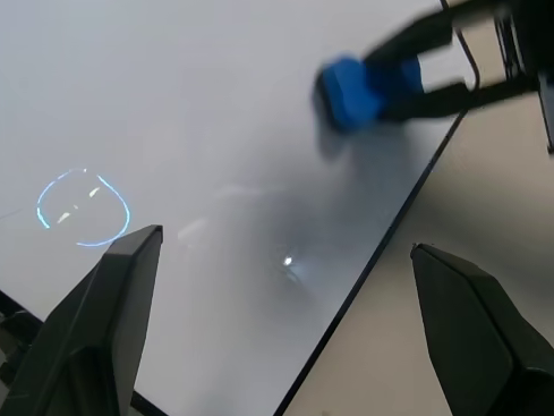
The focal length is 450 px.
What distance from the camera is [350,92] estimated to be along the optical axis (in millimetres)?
248

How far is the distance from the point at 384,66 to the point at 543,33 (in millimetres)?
77

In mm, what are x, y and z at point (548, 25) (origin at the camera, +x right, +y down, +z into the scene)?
(115, -77, 200)

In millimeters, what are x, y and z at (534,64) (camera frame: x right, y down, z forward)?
(113, -63, 207)

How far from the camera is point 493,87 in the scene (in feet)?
0.740

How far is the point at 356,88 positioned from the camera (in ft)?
0.818

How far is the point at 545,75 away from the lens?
0.207 m

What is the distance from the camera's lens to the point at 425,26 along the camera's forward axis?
0.774ft

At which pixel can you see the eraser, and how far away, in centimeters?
(352, 91), 24.8 centimeters

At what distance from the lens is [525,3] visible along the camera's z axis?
0.201 metres

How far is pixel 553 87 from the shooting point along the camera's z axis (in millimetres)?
208

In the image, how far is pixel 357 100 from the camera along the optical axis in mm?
248
